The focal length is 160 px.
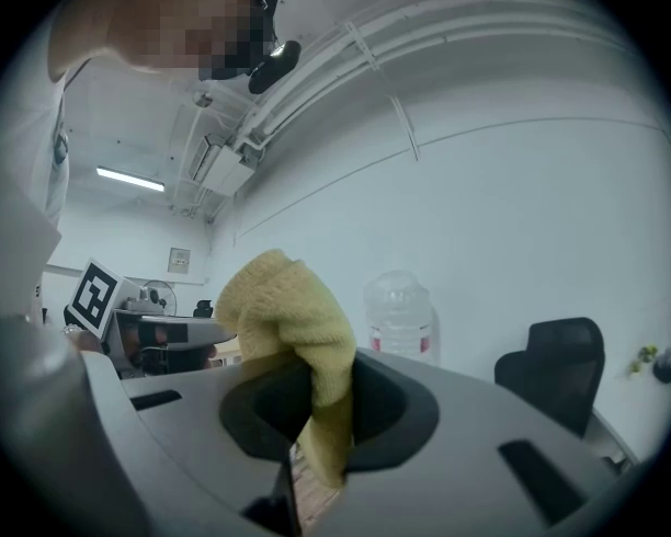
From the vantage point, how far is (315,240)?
1.211 meters

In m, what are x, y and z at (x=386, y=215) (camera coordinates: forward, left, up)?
(0.900, -0.288, 0.301)

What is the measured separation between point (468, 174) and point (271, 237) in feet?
5.343

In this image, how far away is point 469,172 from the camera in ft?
2.102

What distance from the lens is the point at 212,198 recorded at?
2.547 meters

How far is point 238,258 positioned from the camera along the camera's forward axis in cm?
207.1

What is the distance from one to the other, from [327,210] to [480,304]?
107.3 cm

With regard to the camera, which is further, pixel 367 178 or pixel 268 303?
pixel 367 178

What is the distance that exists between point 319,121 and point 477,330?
2.136 m

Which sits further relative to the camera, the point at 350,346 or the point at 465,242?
the point at 465,242

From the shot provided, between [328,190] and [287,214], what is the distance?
0.483 meters

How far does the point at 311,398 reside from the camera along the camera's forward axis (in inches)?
3.39

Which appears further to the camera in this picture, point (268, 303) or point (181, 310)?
point (181, 310)

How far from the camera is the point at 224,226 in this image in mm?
2654

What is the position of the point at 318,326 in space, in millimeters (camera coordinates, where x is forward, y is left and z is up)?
(83, 9, -30)

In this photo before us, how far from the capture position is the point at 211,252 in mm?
3090

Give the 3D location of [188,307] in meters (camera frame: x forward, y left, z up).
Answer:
(2.715, 3.026, -0.804)

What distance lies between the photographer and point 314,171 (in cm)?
132.3

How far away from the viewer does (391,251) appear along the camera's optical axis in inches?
33.77

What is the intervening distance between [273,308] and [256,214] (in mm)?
2157

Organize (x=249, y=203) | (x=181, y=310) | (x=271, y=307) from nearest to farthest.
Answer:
(x=271, y=307) → (x=249, y=203) → (x=181, y=310)

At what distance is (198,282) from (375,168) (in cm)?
383.9

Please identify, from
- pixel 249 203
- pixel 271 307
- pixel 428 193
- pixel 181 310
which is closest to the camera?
pixel 271 307
